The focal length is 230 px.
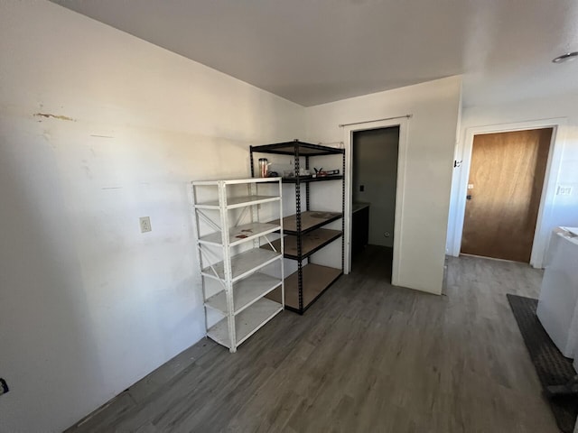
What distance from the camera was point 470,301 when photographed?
98.7 inches

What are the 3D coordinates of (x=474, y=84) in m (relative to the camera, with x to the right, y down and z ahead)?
(1.97, -1.40, 2.45)

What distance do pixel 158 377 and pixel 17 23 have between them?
2190mm

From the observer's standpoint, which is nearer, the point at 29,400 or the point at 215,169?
the point at 29,400

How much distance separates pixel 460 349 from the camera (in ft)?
6.06

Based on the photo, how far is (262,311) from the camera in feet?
7.62

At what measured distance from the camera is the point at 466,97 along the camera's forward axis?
2.94 m

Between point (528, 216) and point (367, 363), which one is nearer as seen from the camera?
point (367, 363)

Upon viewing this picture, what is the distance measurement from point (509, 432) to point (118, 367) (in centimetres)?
235

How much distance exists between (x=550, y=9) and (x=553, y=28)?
0.29 metres

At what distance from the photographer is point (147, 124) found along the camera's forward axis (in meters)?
1.57

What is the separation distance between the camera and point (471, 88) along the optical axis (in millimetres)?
2590

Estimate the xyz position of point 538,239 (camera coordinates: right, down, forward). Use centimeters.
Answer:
(357, 33, 330)

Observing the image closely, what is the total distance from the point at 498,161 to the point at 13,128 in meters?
5.13

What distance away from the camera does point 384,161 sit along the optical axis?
13.8ft

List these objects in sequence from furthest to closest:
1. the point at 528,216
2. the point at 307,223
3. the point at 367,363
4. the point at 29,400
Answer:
the point at 528,216, the point at 307,223, the point at 367,363, the point at 29,400

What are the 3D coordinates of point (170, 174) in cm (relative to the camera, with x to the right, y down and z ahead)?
(-88, -31, 171)

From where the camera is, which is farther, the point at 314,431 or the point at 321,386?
the point at 321,386

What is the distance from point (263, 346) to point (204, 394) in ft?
1.78

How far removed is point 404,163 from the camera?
2.62 metres

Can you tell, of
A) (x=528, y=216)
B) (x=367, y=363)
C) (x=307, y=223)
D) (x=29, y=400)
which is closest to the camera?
(x=29, y=400)

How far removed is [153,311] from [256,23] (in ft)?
6.71

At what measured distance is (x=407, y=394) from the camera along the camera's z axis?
1494mm
